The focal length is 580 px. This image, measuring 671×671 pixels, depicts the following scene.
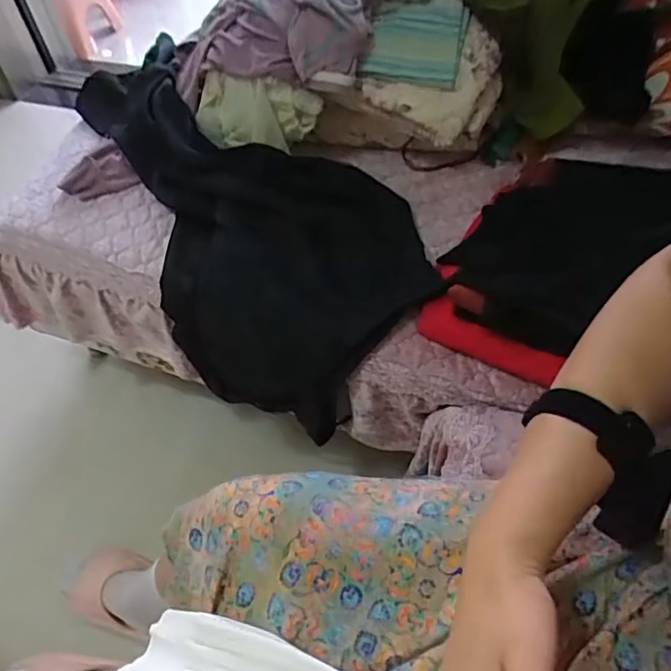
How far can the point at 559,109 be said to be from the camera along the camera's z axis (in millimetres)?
825

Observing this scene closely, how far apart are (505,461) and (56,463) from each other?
87.9cm

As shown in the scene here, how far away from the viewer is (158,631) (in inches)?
17.93

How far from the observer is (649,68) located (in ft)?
2.622

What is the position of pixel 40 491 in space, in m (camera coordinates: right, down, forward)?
(-0.563, 0.296, 1.073)

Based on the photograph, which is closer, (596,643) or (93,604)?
(596,643)

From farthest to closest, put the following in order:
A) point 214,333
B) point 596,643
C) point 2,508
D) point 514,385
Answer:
point 2,508
point 214,333
point 514,385
point 596,643

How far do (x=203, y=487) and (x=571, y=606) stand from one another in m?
0.803

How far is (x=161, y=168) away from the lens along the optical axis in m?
0.910

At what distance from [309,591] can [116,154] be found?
0.814 meters

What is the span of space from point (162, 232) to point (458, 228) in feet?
1.430

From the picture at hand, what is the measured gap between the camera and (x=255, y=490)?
1.538 feet

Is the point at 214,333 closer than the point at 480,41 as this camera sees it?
Yes

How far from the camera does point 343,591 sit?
0.432m

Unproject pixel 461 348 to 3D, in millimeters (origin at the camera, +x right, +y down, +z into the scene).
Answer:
(146, 17, 691)

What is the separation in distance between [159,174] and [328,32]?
0.321 m

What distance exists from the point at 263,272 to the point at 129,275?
214 millimetres

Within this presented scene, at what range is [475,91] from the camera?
2.696ft

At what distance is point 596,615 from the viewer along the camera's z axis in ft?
1.340

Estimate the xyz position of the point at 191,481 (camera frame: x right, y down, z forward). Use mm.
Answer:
(-276, 279, 1091)

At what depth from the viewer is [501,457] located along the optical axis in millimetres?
588

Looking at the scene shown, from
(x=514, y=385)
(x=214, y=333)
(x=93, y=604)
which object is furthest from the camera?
(x=93, y=604)

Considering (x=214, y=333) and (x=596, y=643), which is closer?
(x=596, y=643)
